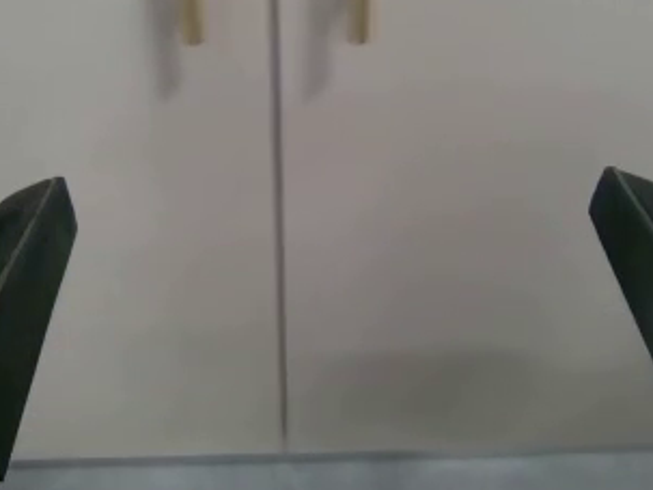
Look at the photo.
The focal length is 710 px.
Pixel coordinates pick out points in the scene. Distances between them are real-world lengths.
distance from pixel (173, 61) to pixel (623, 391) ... 49 centimeters.
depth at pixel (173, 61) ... 38 centimeters.
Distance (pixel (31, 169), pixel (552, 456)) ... 68 centimeters.
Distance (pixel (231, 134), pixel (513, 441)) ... 45 centimeters.
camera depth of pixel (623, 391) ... 64 centimeters.
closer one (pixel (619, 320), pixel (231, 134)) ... Pixel (231, 134).
